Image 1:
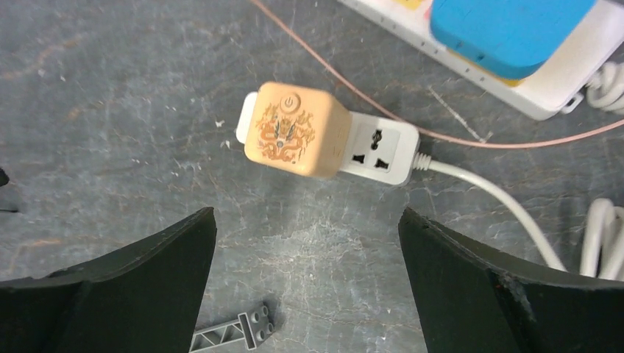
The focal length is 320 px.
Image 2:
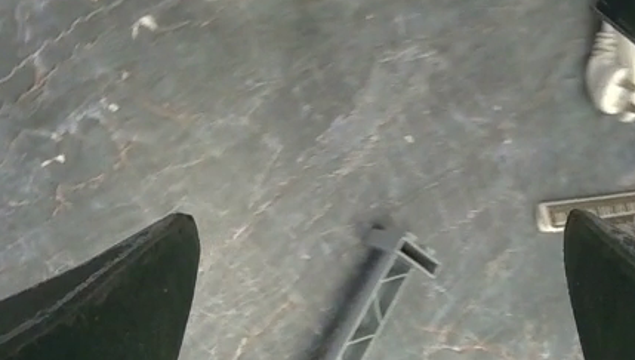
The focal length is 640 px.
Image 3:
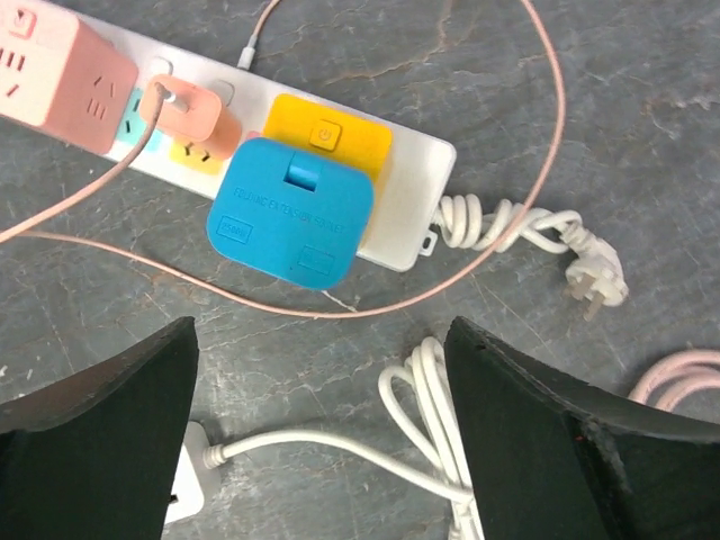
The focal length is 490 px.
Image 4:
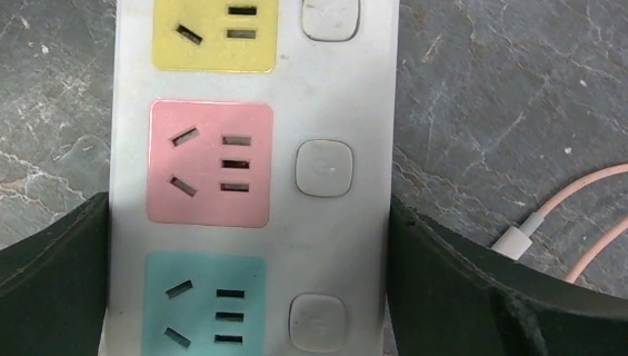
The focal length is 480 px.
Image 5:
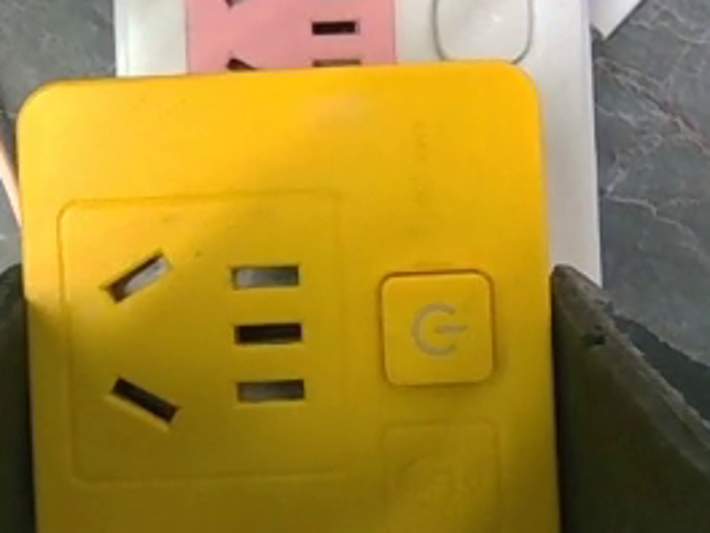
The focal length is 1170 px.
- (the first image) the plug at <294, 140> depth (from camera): 8.2 in
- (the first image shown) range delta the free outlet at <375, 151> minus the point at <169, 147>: -4.2 in
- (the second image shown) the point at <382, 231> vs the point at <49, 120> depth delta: 2.8 in
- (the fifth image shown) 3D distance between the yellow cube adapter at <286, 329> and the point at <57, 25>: 4.4 in
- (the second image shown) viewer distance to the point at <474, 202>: 15.9 in
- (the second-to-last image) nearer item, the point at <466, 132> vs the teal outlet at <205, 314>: the teal outlet at <205, 314>
